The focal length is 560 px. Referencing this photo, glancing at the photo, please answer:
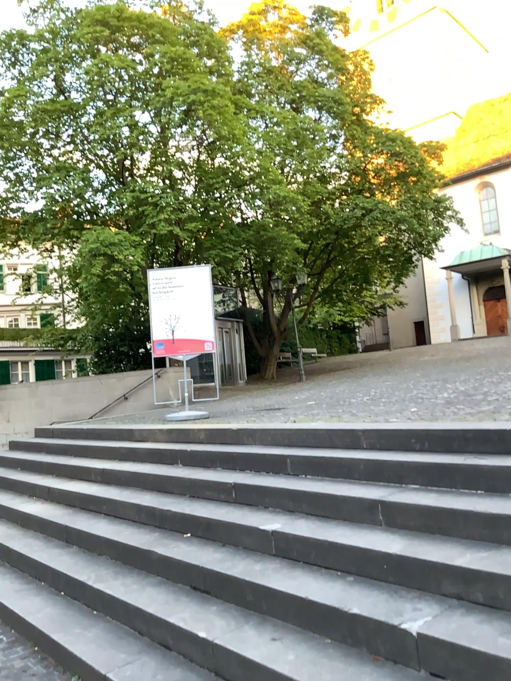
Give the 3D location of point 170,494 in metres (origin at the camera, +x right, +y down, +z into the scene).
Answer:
(-0.65, 1.26, 4.38)

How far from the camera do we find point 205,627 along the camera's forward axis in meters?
2.69

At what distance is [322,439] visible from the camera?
412cm

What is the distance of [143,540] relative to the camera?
3889 millimetres

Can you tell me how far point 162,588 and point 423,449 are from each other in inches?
69.3

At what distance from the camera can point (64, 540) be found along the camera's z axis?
4398 millimetres

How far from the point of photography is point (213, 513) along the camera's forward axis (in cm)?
375

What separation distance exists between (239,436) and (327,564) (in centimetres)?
194

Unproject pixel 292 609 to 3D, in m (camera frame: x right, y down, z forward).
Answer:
(0.18, 1.28, 2.63)

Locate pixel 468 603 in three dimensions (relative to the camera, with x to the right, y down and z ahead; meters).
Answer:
(0.87, 1.10, 2.29)

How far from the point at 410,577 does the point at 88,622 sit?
1.93 m

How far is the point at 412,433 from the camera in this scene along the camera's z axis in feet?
11.8

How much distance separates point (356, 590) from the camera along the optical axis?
2.55 metres

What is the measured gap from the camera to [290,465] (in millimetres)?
4020

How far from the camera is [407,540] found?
2.71 metres

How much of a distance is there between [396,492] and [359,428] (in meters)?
0.77
